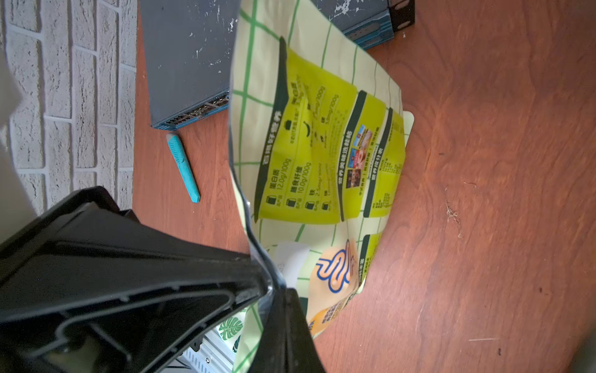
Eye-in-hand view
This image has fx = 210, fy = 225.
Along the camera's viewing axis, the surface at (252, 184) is 0.09 meters out.
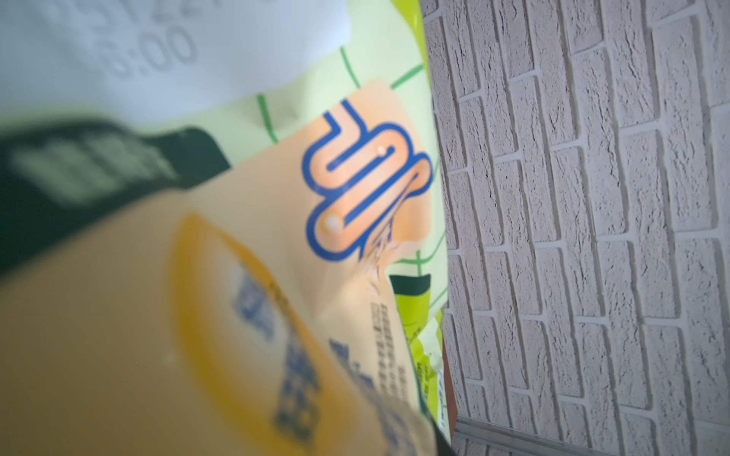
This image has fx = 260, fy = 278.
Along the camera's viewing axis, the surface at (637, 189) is 0.42 meters out.
